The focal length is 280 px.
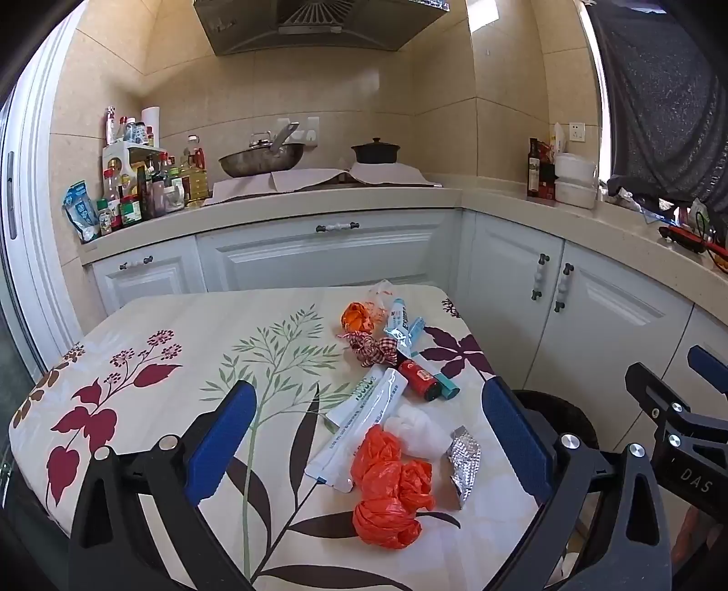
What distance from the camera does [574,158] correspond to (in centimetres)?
67.3

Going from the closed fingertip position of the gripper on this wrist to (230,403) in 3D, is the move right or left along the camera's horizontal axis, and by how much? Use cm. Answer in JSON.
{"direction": "left", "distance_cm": 5.0}

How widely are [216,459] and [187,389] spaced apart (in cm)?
27.5

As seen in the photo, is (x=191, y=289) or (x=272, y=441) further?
(x=191, y=289)

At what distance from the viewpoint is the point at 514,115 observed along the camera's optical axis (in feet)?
2.607

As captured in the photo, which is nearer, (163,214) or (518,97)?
(163,214)

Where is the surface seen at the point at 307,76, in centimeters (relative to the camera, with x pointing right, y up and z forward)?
(-27.1, 103.6, 92.3)

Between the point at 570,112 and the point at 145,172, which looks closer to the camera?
the point at 145,172

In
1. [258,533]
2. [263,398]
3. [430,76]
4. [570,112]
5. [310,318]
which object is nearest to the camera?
[258,533]

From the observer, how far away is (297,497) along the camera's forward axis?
0.178 m

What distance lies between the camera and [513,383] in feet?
2.396

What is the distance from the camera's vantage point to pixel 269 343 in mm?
376

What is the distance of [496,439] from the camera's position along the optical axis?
22.0 centimetres

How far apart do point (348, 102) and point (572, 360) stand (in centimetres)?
131.5

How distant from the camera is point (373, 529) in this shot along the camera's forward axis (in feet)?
0.428

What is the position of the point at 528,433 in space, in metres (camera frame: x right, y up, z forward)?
(0.049, -0.039, 0.068)

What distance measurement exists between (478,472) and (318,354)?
0.238 metres

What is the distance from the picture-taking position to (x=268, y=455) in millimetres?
213

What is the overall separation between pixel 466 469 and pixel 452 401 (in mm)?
91

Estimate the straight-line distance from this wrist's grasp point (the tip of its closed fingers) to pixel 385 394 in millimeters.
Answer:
133

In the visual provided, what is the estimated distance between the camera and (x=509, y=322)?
723 millimetres

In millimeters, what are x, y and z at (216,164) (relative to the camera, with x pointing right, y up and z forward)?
(-663, 619, 981)

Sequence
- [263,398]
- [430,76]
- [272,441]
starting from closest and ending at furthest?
[272,441] → [263,398] → [430,76]

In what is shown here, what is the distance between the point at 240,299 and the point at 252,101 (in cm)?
100.2

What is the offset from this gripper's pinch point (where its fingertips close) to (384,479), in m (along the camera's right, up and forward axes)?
(0.011, -0.078, 0.025)

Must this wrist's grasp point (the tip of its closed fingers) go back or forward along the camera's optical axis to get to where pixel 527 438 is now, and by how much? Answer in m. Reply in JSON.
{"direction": "back", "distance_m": 0.062}

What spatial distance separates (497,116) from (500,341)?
0.820m
